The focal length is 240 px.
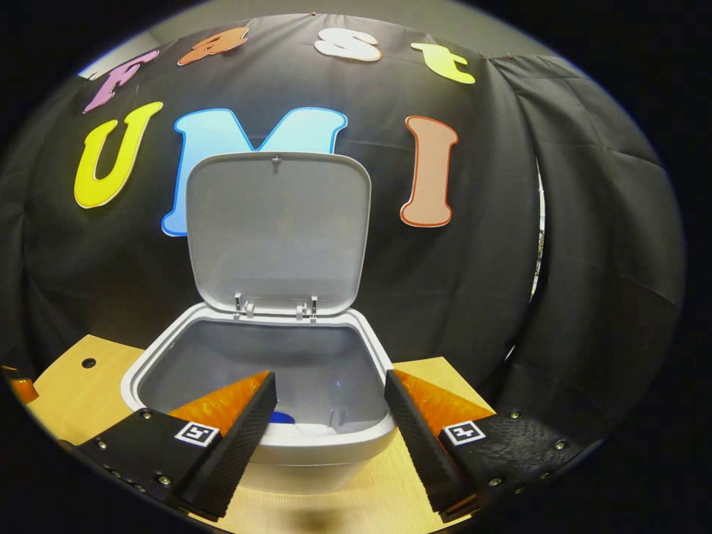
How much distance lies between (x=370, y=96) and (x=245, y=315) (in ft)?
1.757

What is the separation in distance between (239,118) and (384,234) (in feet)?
1.308

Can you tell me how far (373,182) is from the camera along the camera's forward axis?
440 millimetres

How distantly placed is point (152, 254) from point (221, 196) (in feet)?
1.058

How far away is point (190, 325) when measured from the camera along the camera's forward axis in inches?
8.09

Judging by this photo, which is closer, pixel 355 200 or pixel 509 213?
pixel 355 200

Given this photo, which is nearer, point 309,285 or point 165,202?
point 309,285

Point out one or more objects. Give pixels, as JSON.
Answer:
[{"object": "grey desktop bin", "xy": [306, 437]}]

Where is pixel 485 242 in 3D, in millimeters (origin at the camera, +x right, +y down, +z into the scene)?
(333, -71, 542)

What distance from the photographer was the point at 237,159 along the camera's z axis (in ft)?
0.596

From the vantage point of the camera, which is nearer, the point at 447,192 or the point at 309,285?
the point at 309,285

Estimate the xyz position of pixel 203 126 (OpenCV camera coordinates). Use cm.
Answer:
(-27.3, -30.7, 29.9)

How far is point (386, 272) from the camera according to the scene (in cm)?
50.7

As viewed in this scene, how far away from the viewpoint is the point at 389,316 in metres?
0.542

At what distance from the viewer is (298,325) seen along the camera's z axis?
24.9 cm

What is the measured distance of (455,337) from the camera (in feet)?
1.972

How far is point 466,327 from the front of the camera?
594 millimetres

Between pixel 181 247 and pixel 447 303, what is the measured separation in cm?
62.4
